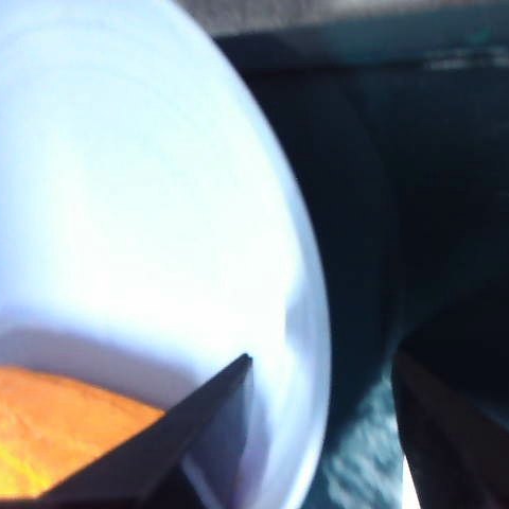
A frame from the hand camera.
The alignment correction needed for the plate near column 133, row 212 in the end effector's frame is 62 millimetres to the left and 28 millimetres up.
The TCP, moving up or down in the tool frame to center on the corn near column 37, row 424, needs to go 30 millimetres down.
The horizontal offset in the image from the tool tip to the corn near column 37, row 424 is 88 millimetres to the left.
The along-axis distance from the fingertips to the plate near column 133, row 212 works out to 45 millimetres.
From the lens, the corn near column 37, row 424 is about 147 millimetres away.
